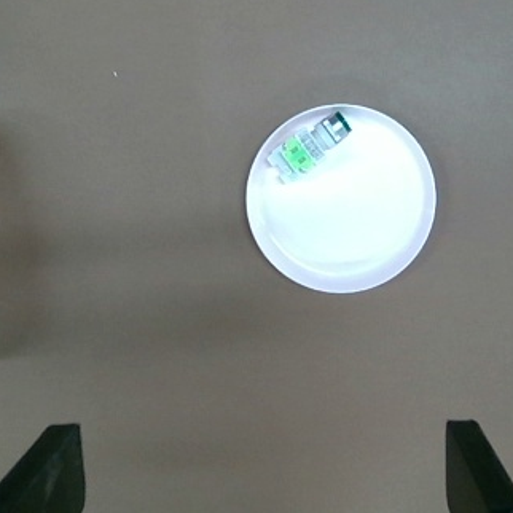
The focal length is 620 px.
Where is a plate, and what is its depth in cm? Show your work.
Pixel: (341, 230)
Opposite edges: (246, 198), (435, 198)
Span in pixels = 435 − 246 = 189 px
Actual span ≈ 18.5 cm
Depth = focal length × actual span / span in pixels = 620 × 18.5 / 189 = 60.7 cm
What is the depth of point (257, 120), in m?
0.611
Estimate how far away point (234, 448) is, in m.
0.649
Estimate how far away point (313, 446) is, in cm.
64.6
